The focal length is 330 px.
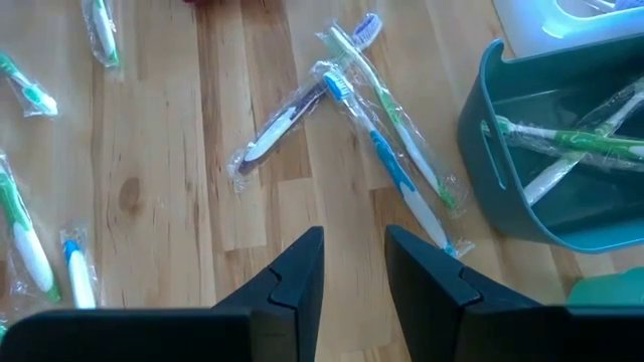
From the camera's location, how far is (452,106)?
11.30 inches

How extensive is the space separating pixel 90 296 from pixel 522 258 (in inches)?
13.25

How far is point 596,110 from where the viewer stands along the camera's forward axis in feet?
0.878

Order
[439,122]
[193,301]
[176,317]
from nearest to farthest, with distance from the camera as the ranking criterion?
[176,317] → [193,301] → [439,122]

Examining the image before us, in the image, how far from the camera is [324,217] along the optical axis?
0.264 meters

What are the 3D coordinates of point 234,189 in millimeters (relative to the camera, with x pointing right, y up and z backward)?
(-77, -7, -270)

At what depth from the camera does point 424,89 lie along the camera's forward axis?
29.1cm

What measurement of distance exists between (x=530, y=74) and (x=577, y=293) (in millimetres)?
172

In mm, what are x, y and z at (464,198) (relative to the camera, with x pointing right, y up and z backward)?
(111, -15, -265)

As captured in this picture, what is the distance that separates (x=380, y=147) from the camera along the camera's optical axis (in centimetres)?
26.9

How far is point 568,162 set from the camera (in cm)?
25.0

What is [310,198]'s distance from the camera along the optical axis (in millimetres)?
268

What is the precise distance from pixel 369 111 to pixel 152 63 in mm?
205

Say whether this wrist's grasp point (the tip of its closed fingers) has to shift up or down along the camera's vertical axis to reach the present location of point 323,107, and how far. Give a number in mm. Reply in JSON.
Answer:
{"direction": "up", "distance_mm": 83}

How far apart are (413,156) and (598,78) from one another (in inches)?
6.88

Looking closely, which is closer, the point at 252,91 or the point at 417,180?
the point at 417,180

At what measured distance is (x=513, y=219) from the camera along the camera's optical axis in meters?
0.215

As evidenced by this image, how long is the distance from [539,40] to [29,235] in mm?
435

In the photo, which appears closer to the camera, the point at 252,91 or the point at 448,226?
the point at 448,226

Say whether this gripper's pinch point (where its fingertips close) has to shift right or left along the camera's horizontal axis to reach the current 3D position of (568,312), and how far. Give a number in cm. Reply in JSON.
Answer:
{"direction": "right", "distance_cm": 1.6}

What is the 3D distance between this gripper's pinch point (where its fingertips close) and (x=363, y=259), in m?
0.154

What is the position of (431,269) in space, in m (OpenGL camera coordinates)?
(0.023, -0.020, -0.072)

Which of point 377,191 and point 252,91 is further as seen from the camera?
point 252,91

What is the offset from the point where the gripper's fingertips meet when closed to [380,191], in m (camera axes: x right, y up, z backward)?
(0.033, 0.009, -0.160)

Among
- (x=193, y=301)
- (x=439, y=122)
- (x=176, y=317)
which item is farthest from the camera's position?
(x=439, y=122)

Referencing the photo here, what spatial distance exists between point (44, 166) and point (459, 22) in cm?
39.4

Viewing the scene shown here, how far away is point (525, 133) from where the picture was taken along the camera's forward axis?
0.259m
